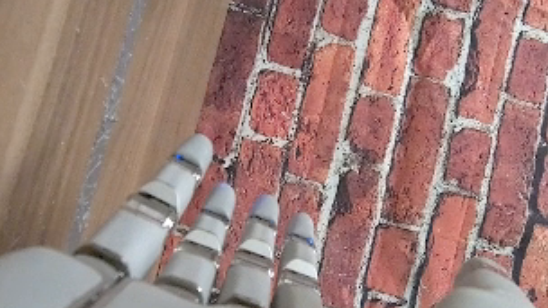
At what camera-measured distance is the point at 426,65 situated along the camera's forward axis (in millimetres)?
567

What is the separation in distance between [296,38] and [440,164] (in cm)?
25.4

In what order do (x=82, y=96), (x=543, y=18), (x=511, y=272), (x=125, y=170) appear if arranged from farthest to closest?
(x=543, y=18), (x=511, y=272), (x=125, y=170), (x=82, y=96)

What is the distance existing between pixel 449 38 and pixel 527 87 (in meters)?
0.13

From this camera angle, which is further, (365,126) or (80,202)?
(365,126)

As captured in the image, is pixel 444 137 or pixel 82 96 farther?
pixel 444 137

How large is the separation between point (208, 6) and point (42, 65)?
29.3 centimetres

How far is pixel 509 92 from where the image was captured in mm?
561

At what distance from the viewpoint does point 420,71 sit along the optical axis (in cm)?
56.7

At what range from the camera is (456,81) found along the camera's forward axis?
0.56 meters

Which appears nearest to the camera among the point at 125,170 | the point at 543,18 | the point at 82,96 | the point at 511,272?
the point at 82,96

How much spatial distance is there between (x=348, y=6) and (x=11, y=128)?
1.590 feet

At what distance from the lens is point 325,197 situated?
54.3 cm

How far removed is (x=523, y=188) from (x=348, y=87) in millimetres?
276

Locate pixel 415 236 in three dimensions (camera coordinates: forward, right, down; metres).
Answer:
(0.534, 0.195, 0.106)

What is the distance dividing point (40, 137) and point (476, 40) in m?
0.56

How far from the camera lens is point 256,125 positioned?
547mm

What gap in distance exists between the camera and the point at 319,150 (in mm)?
550

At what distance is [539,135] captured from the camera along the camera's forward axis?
0.55m

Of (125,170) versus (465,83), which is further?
(465,83)

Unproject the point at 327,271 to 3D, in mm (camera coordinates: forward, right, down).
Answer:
(528, 73, 147)

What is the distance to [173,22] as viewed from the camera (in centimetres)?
36.3

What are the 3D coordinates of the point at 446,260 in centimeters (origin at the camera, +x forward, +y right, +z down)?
(52.7, 23.7, 13.5)
